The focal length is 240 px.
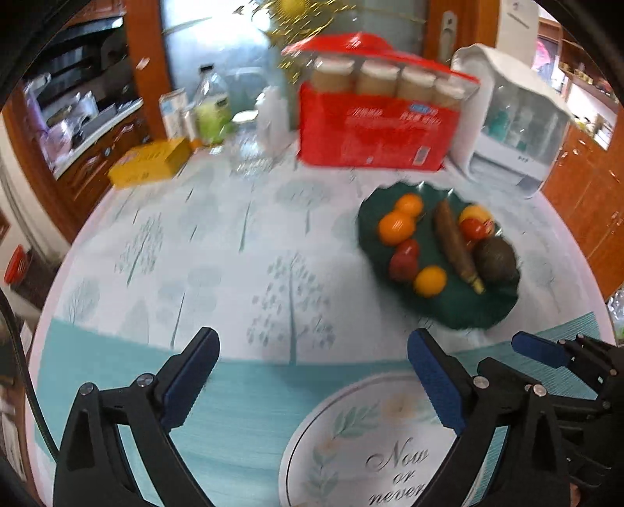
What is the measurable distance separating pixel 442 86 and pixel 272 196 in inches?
13.29

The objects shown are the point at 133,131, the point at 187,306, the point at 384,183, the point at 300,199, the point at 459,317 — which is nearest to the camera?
the point at 459,317

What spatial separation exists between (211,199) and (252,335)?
233 mm

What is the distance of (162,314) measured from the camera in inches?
9.02

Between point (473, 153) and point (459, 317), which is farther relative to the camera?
point (473, 153)

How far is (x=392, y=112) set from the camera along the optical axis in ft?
0.967

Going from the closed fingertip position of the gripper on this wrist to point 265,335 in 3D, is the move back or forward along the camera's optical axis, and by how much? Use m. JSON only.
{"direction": "forward", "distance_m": 0.091}

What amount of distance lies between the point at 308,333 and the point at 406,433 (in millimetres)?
136

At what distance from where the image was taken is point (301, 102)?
11.67 inches

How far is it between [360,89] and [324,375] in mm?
369

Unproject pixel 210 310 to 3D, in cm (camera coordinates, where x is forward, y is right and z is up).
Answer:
(23.5, -10.6, -4.8)

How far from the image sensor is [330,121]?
0.309 meters

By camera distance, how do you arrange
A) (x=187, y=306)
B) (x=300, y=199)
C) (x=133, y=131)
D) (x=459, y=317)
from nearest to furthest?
(x=459, y=317) < (x=187, y=306) < (x=300, y=199) < (x=133, y=131)

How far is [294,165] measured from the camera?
0.402 metres

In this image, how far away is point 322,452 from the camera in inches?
6.18

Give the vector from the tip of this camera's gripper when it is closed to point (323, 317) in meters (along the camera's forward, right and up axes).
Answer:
(0.104, 0.012, -0.018)

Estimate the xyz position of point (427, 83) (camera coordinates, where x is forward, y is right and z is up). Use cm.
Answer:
(25.6, 17.9, 27.7)

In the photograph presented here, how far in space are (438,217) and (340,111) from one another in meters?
0.202

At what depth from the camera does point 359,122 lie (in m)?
0.310

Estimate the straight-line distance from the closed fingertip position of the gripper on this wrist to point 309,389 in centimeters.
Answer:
9.7

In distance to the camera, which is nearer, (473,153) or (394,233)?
(394,233)

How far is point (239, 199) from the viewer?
1.126 feet

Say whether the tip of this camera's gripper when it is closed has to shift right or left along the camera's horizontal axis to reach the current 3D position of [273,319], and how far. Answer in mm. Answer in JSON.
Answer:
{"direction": "left", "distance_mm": 37}

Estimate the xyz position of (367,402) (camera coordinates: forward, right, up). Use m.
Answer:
(0.183, 0.050, -0.122)

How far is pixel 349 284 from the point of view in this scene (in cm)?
25.7

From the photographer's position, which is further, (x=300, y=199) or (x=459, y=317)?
(x=300, y=199)

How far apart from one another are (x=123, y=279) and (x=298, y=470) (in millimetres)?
310
